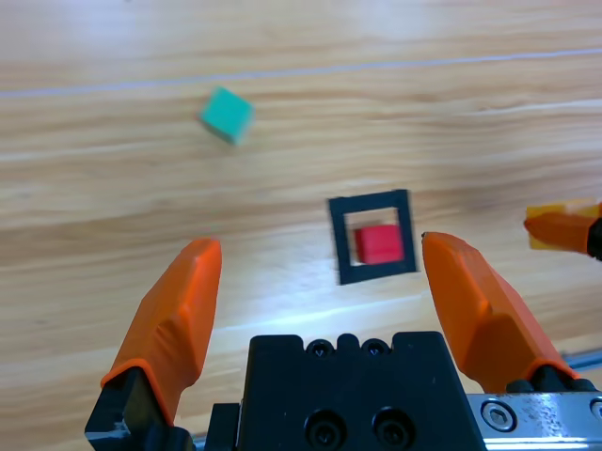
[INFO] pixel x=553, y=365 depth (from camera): 0.08 m
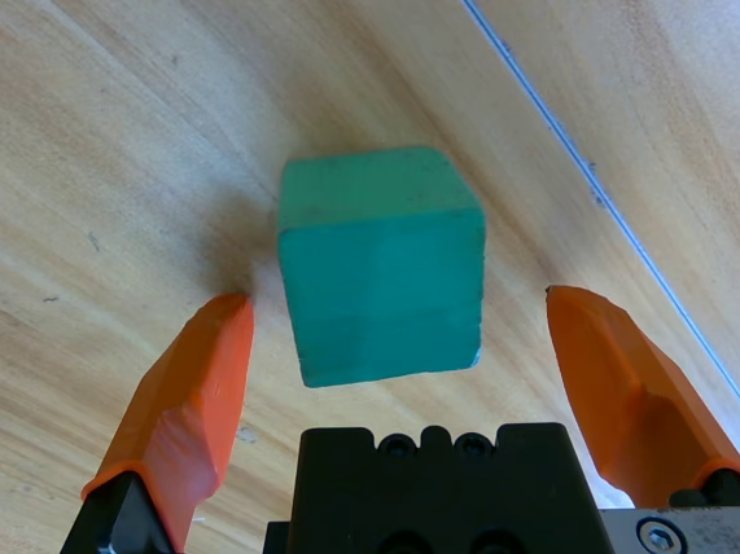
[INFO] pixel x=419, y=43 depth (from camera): 0.12 m
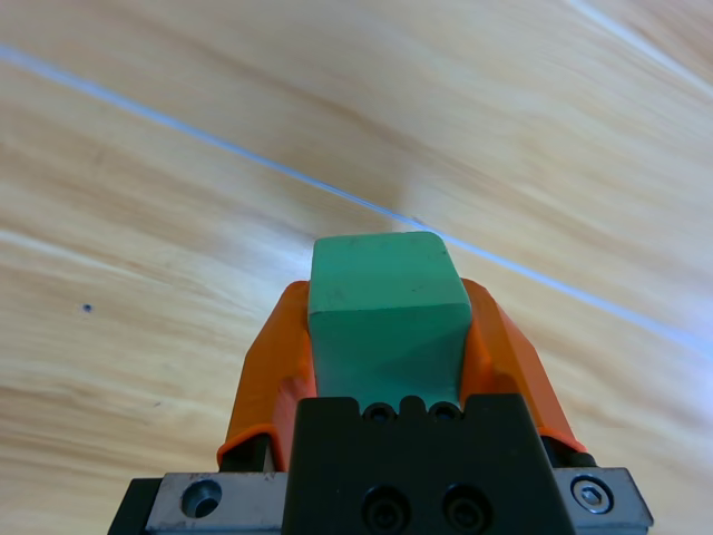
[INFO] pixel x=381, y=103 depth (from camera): 0.17 m
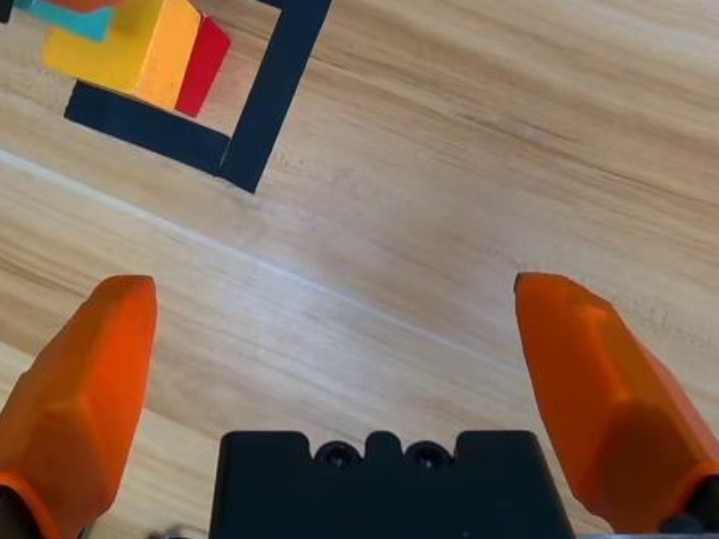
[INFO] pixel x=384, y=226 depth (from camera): 0.29 m
